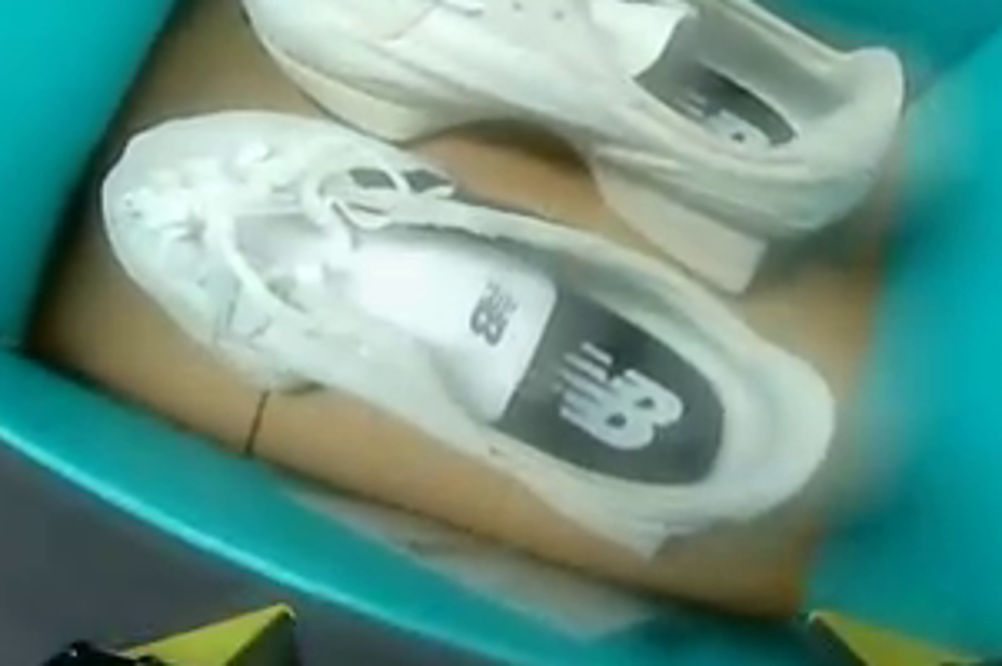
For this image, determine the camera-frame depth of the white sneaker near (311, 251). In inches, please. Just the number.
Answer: 7.9
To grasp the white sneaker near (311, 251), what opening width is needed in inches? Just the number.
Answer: 2.7
